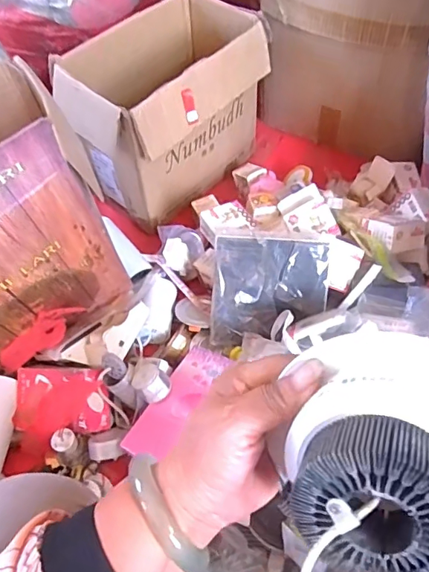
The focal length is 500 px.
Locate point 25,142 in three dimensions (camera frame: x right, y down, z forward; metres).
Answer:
(-0.188, -0.143, 0.504)

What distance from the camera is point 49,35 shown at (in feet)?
3.878

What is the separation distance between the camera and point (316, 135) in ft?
3.986

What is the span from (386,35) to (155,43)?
0.469 meters

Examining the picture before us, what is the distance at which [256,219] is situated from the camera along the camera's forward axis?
97.4 centimetres

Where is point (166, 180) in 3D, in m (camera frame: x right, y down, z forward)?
(-0.096, -0.210, 0.999)

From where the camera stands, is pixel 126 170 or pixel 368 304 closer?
pixel 368 304

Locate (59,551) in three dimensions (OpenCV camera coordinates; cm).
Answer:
(-8.6, 14.7, 27.3)

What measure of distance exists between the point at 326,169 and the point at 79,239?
0.650 meters

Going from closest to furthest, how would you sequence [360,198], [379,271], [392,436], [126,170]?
[392,436]
[379,271]
[126,170]
[360,198]

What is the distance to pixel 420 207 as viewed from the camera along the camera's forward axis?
93.3 centimetres

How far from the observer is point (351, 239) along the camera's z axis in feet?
3.001

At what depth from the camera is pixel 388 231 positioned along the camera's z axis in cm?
89.2

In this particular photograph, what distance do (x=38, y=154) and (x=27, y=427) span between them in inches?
18.95

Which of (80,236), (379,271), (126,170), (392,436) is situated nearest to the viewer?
(392,436)

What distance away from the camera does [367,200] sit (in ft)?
3.410

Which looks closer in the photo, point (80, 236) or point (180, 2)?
point (80, 236)

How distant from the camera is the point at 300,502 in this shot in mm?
228

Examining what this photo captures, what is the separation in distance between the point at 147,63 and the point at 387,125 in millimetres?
530

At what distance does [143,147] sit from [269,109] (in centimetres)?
47.2

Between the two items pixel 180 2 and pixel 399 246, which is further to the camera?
pixel 180 2

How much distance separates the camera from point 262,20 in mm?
1017

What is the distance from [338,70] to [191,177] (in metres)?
0.374
